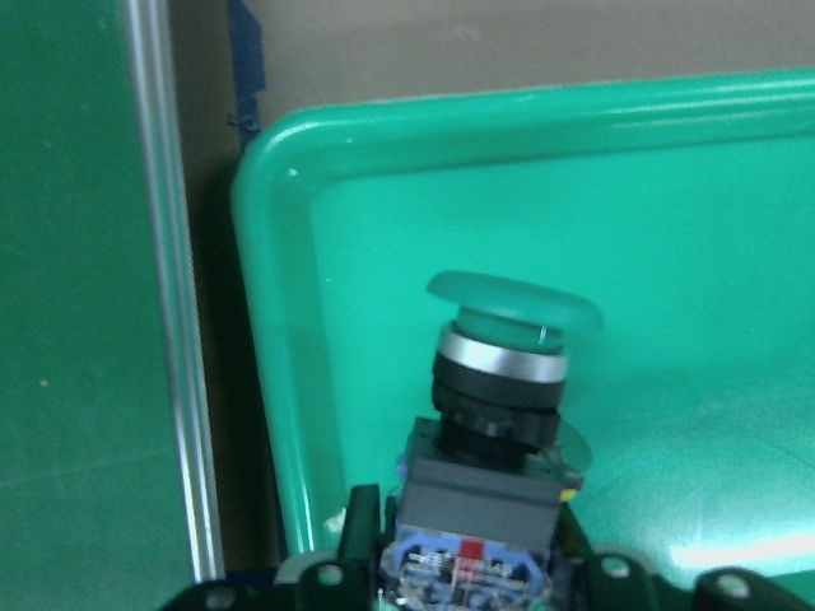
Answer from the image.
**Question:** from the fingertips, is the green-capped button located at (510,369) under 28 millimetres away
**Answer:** Nope

